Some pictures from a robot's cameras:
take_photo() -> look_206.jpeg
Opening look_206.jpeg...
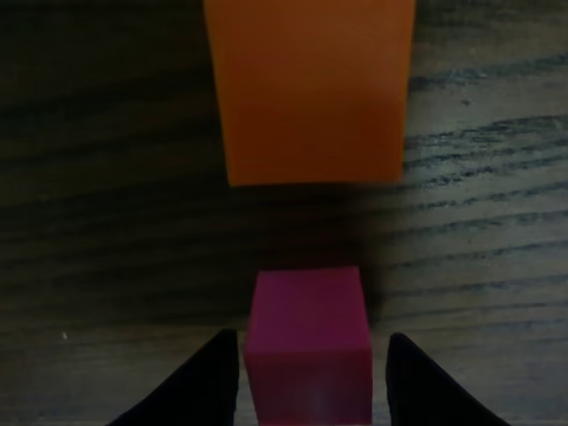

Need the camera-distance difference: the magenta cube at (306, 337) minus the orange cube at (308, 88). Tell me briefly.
by 2.8 centimetres
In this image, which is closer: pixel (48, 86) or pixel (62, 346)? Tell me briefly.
pixel (48, 86)
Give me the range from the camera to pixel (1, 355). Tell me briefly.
11.8 centimetres, roughly.
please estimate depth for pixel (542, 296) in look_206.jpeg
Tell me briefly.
9.7 centimetres from the camera.
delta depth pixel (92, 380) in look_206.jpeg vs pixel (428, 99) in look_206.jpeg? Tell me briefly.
4.6 centimetres.
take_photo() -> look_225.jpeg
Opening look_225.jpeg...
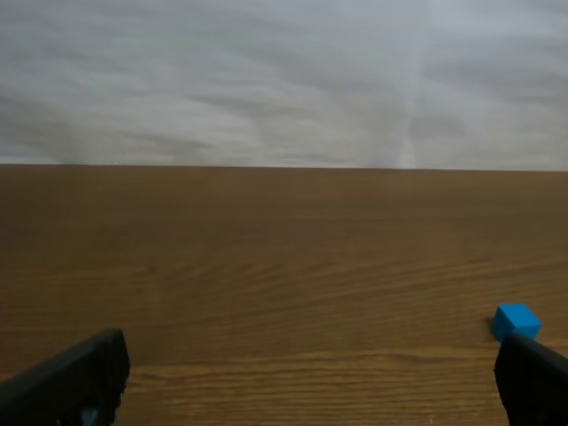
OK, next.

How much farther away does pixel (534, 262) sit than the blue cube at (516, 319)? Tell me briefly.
11.5 centimetres behind.
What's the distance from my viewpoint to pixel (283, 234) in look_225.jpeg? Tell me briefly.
It's 46.3 centimetres away.
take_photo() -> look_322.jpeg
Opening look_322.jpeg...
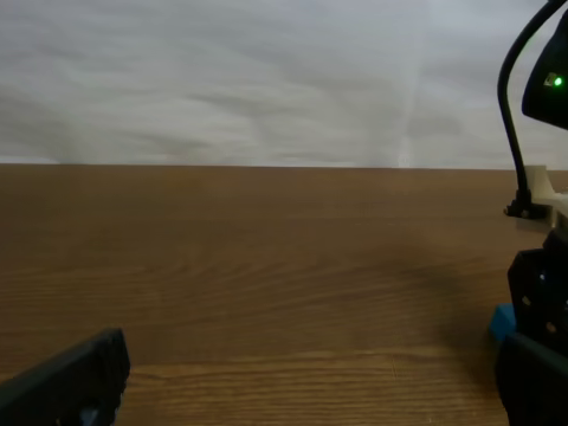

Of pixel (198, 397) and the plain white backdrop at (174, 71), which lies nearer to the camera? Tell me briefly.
Going with pixel (198, 397).
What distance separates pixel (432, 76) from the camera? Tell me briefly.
It's roughly 58.7 centimetres from the lens.
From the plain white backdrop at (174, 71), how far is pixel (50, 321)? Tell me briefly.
Straight line: 37.6 centimetres.
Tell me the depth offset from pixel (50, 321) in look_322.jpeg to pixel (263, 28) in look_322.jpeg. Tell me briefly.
20.8 centimetres.
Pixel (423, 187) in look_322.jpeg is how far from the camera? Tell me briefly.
Close to 59.3 centimetres.
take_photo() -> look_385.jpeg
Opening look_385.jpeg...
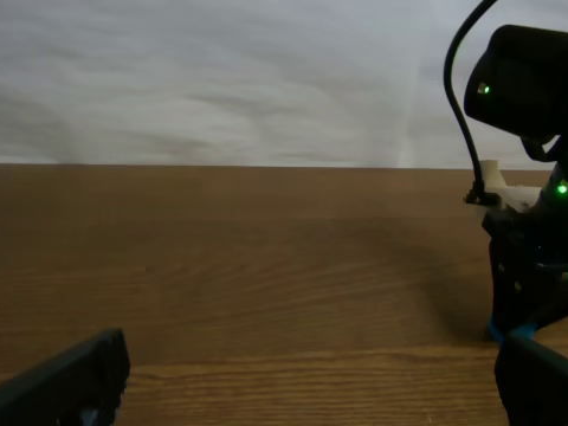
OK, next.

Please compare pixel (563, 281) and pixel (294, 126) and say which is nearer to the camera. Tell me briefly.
Pixel (563, 281) is the nearer one.
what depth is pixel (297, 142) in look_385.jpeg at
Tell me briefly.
The depth is 62.9 centimetres.
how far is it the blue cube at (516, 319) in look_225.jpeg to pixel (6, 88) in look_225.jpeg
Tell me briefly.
Around 68.6 centimetres.
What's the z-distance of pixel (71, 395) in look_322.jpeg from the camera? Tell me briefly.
Estimated at 8.0 centimetres.
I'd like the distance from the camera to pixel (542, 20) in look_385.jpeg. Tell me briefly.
Its depth is about 55.2 centimetres.
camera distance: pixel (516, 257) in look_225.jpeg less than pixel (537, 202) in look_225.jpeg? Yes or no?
yes
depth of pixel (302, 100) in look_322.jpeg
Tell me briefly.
Roughly 59.6 centimetres.
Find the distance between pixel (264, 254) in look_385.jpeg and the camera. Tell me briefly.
The camera is 42.6 centimetres from pixel (264, 254) in look_385.jpeg.
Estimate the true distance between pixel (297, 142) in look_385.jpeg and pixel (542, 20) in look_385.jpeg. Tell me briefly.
My estimate is 41.5 centimetres.
